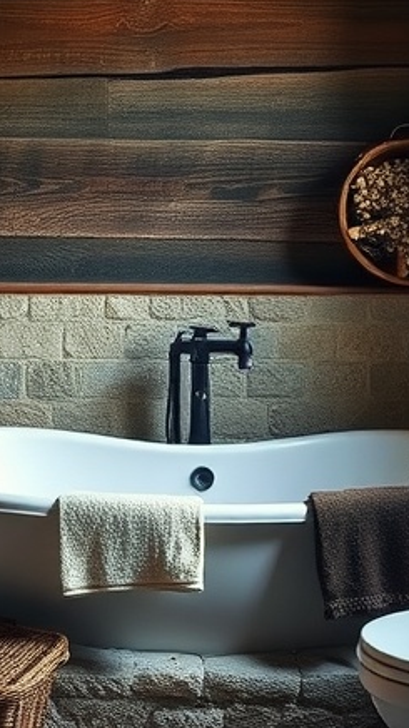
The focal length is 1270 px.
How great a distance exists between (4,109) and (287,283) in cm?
108

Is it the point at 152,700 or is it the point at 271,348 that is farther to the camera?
the point at 271,348

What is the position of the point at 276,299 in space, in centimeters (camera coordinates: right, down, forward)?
(23, -21, 404)

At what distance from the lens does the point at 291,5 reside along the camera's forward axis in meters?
3.99

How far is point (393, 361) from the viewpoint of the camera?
4.08m

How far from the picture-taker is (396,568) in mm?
3260

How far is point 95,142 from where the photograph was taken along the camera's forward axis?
4.05m

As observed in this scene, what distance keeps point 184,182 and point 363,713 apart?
5.57 ft

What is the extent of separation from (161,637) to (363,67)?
6.17 ft

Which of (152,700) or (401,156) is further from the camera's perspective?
(401,156)

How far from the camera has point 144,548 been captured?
10.4ft

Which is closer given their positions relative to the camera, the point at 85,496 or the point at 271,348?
the point at 85,496

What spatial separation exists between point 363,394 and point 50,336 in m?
1.01

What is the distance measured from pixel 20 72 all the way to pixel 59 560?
5.35 ft

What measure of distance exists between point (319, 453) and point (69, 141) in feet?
4.17

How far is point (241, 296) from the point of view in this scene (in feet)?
13.3

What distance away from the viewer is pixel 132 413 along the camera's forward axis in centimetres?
409

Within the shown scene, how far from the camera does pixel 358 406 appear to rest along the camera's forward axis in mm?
4099

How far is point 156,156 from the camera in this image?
13.3 ft

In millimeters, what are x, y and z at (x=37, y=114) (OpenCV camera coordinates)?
(-541, -805, 4031)

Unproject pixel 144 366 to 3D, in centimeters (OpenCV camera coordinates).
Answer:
(-19, 0, 409)
